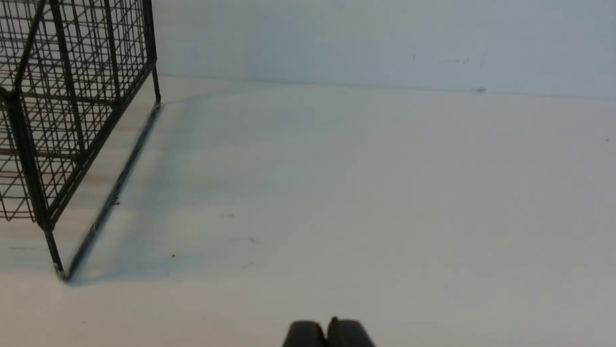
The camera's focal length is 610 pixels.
Guess how far the spot at pixel (426, 311) is from the lens. (in inches)
~12.6 inches.
Range to the spot at pixel (103, 245) (inches)?
~13.9 inches.
depth from camera for the spot at pixel (131, 137)
(in inches)
~18.2 inches.
How far does the spot at pixel (107, 207) lie from the point of view of this shot (inches)?
~15.2 inches.
Is the spot at pixel (369, 266) less than 8.8 inches away from where the picture was taken?
No.
Could you estimate how far the spot at pixel (269, 272) is from the camera (inches)?
~13.4 inches.
